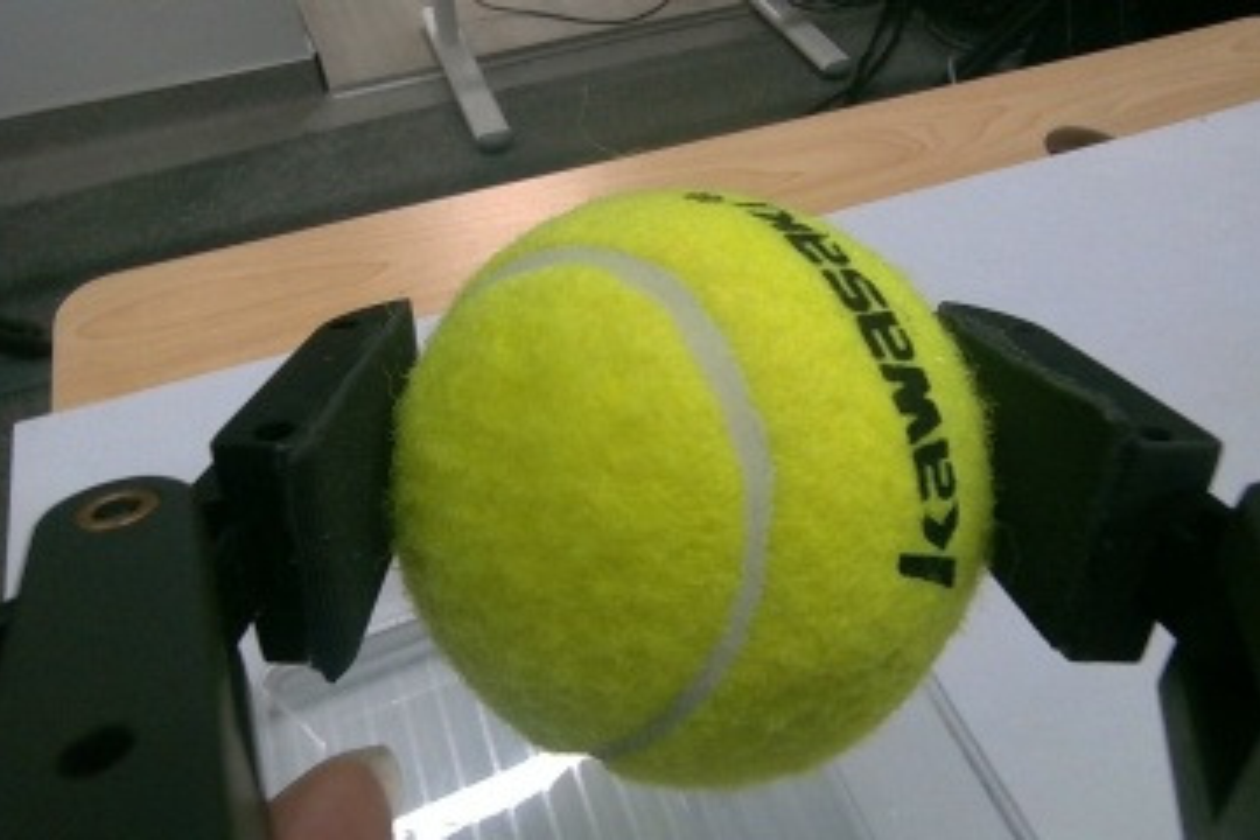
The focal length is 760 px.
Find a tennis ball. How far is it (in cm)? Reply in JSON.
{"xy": [691, 481], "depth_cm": 7.2}
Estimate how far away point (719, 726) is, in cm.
7.7
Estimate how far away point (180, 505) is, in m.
0.073
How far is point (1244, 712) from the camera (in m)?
0.065
